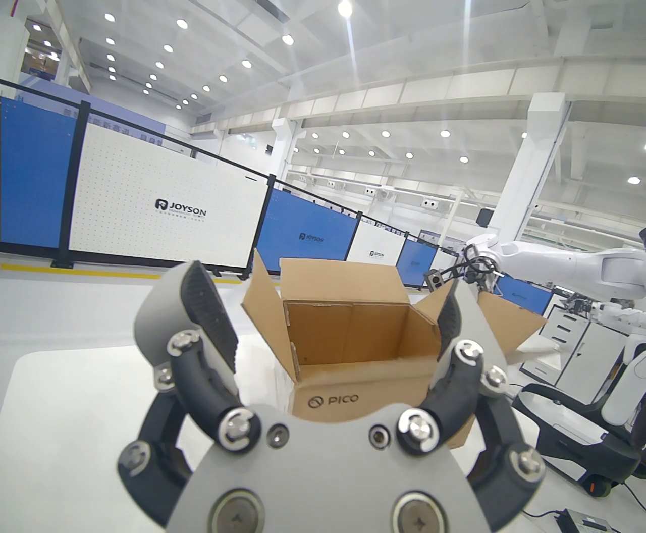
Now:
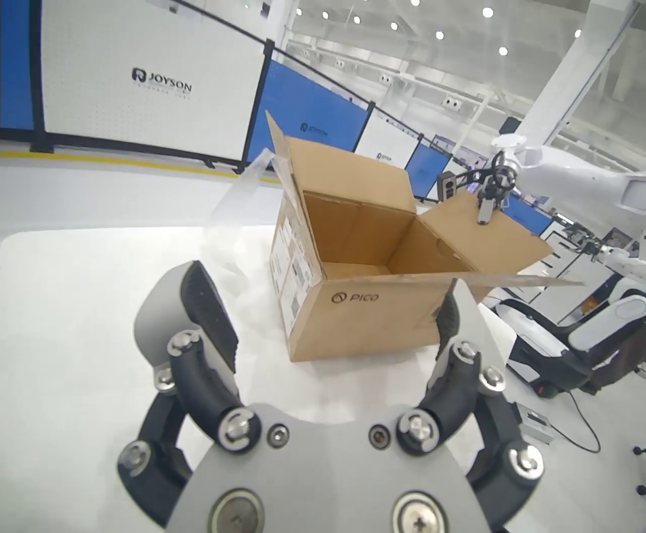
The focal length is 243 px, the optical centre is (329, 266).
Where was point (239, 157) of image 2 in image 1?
[244, 265]
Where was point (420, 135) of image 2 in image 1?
[406, 233]
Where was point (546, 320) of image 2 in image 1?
[575, 401]
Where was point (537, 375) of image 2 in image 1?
[583, 470]
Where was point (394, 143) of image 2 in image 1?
[384, 241]
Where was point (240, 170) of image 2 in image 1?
[245, 277]
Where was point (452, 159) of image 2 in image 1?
[439, 249]
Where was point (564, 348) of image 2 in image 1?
[603, 431]
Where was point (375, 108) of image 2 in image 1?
[363, 216]
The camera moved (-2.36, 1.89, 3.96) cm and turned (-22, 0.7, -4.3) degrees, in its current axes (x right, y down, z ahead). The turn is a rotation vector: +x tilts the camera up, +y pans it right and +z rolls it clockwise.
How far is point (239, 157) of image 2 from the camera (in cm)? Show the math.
In image 1: (244, 265)
Lens distortion: small
Corrected for the turn = (244, 265) rotated by (22, -0.7, 4.3) degrees = (237, 159)
Parallax in x = 237 - 239 = -2 px, too small to triangulate
Estimated depth: about 240.7 cm
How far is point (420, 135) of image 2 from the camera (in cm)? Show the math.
In image 1: (406, 233)
Lens distortion: small
Corrected for the turn = (406, 233) rotated by (22, -0.7, 4.3) degrees = (419, 135)
Parallax in x = 419 - 420 = -1 px, too small to triangulate
Estimated depth: about 372.6 cm
